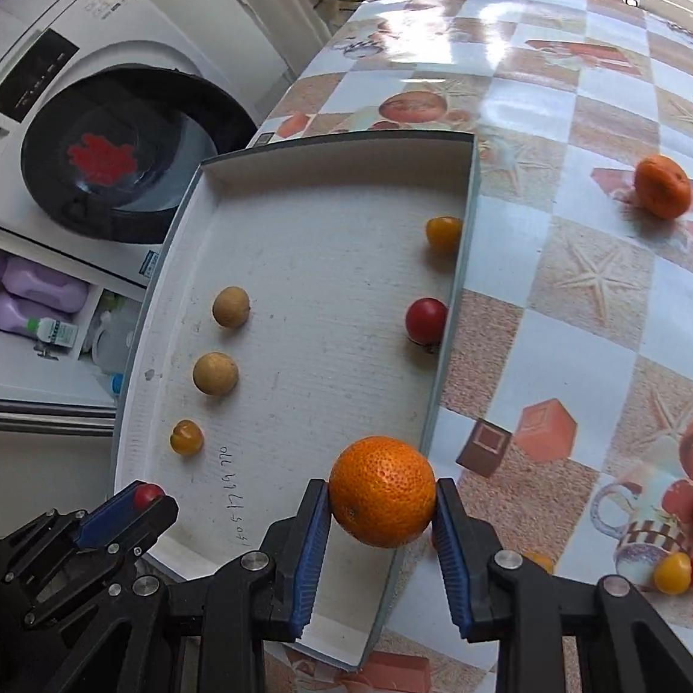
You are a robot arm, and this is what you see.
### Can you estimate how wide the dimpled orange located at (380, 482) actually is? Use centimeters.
approx. 3.2 centimeters

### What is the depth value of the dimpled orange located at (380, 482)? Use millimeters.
approx. 102 millimeters

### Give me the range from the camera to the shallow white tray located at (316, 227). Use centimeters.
approx. 21.5 centimeters

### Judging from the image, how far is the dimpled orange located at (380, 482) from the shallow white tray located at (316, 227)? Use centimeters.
approx. 17.8 centimeters

